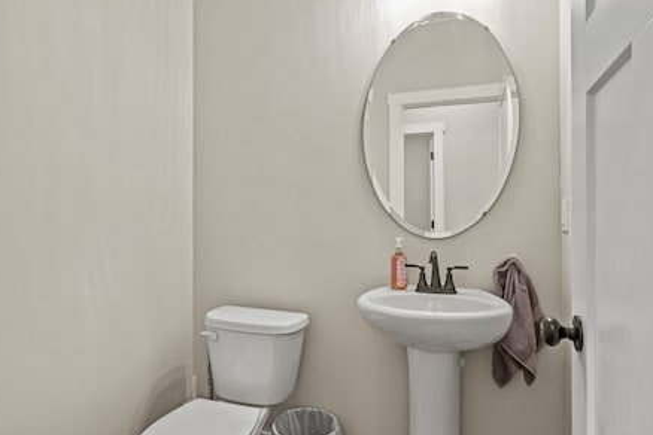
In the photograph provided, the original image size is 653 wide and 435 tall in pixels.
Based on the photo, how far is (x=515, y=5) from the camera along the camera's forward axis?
1.65 meters

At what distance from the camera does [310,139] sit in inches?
76.7

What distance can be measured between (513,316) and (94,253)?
5.06 feet

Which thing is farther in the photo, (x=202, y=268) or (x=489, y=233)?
(x=202, y=268)

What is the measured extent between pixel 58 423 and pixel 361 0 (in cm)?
196

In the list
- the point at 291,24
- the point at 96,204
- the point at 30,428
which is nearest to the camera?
the point at 30,428

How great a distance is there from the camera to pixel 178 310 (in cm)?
207

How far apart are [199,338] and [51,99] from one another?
4.01ft

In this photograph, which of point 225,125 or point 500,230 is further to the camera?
point 225,125

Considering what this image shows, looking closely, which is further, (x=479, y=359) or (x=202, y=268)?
(x=202, y=268)

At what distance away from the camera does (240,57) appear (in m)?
2.09

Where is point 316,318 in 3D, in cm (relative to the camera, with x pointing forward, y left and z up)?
(192, 4, -44)

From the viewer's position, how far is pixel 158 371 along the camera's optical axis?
1.92 meters

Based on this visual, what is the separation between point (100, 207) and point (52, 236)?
218 mm

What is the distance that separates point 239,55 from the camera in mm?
2096

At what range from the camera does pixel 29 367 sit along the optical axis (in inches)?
55.1

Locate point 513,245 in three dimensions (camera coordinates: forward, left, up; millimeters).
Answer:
(1631, -704, -106)

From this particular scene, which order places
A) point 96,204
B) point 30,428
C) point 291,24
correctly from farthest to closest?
point 291,24, point 96,204, point 30,428

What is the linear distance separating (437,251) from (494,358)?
450 millimetres

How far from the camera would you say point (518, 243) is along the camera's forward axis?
1.63 meters

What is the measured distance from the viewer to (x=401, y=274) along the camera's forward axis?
1.70 m

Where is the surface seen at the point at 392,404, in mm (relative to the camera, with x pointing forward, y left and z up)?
(1792, -277, -779)

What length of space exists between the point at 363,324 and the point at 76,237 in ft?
3.73
